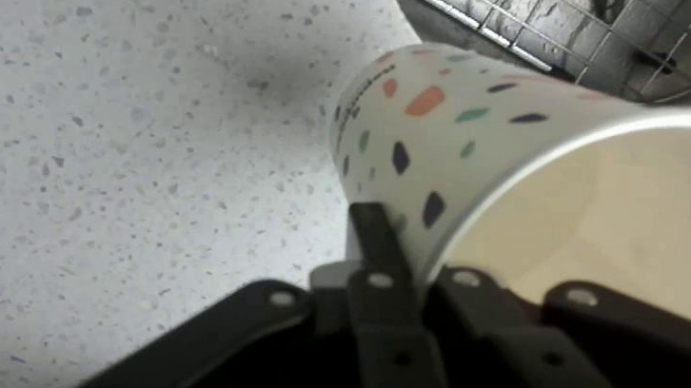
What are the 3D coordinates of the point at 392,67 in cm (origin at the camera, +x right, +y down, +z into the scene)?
(1.3, -3.7, 20.7)

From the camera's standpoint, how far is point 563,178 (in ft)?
0.69

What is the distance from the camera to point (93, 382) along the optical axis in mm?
96

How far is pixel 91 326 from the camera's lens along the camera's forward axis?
272 millimetres

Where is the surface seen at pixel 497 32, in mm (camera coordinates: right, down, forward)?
(103, -112, 500)

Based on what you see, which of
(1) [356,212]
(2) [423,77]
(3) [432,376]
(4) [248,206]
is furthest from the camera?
(4) [248,206]

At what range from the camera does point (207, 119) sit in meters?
0.25

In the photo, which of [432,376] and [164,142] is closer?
[432,376]

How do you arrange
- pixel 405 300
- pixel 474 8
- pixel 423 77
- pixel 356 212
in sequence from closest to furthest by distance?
pixel 405 300 < pixel 356 212 < pixel 423 77 < pixel 474 8

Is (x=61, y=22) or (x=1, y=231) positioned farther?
(x=1, y=231)

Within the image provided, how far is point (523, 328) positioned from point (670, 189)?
0.10 meters

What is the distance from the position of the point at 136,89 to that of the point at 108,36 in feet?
0.07

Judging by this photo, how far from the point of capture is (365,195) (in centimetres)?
18.1

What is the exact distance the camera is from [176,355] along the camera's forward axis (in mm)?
103

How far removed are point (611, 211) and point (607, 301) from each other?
3.35 inches

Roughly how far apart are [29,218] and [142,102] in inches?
2.45

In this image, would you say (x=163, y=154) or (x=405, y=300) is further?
(x=163, y=154)

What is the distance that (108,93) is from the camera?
233 millimetres

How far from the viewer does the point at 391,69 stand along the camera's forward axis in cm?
20.7

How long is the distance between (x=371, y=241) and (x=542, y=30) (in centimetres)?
40.5

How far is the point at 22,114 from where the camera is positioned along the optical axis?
229 mm

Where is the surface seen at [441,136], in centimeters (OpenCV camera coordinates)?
(2.1, -1.3, 15.9)

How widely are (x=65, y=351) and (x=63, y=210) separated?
2.55 inches
